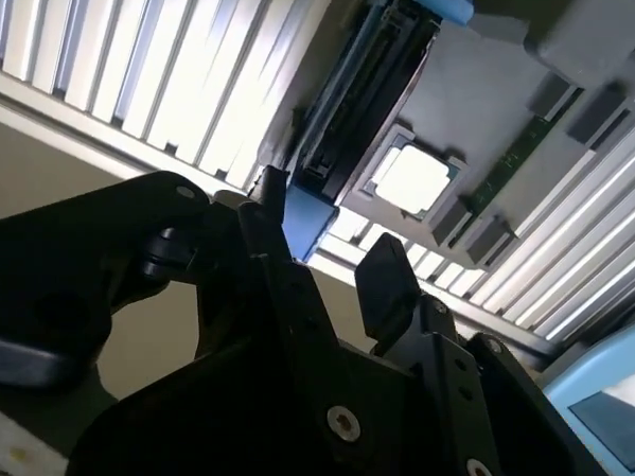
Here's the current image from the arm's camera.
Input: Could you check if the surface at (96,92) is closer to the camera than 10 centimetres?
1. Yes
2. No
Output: 2
